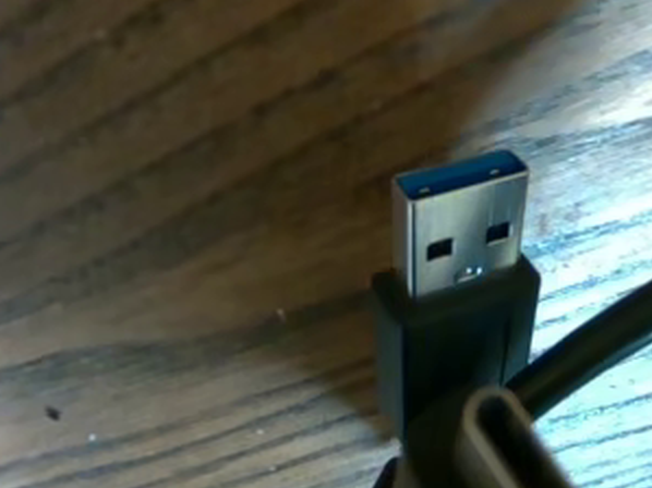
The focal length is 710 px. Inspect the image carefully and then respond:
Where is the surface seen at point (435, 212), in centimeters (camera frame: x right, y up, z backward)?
(1.1, 0.3, -7.3)

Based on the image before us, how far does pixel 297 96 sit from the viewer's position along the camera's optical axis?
0.267ft

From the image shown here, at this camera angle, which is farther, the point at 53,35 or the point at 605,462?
the point at 605,462

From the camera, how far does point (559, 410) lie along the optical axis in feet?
0.32

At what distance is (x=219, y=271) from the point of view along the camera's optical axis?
93 mm

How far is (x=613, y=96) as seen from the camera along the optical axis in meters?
0.08

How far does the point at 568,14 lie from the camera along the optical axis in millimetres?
73

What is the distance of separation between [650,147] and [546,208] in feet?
0.05

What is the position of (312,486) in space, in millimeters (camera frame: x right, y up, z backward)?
(-2, -37, -110)

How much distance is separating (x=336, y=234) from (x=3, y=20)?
0.04 m

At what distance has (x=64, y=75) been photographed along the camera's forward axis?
83 mm

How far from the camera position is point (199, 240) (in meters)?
0.09

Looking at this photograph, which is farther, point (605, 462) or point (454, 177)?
point (605, 462)

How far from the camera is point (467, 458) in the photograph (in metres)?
0.07

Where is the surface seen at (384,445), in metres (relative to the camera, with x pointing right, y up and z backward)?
(0.009, -0.030, -0.105)

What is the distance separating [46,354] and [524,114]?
6.9cm

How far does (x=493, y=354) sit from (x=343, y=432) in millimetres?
30

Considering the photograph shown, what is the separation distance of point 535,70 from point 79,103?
5.1cm

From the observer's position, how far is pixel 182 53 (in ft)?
0.26
